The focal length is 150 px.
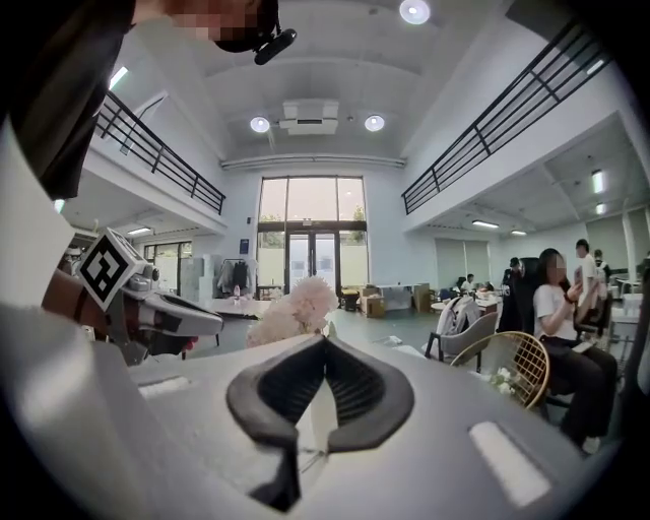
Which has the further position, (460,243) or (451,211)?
(460,243)

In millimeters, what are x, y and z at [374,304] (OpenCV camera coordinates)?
(1214, 1132, 3713)

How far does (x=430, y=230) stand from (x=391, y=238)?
1.508m

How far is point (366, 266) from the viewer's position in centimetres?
478.4

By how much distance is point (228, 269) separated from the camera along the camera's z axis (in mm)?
4376

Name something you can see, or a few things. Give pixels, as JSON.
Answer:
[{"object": "flowers", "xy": [289, 308]}]

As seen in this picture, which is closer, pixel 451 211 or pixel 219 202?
pixel 451 211

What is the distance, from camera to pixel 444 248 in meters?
4.514

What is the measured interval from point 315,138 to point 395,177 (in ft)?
10.047

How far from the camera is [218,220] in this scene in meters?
4.174

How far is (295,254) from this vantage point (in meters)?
4.831

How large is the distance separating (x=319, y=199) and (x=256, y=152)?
2.794 m

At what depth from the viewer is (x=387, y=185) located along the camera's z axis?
4.687 meters

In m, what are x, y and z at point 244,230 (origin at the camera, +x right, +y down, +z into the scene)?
(-2.656, -0.959, 4.565)

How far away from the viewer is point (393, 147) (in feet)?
14.635

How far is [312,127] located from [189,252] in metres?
6.051

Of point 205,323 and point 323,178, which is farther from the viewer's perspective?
point 323,178

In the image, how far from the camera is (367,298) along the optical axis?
3754 mm
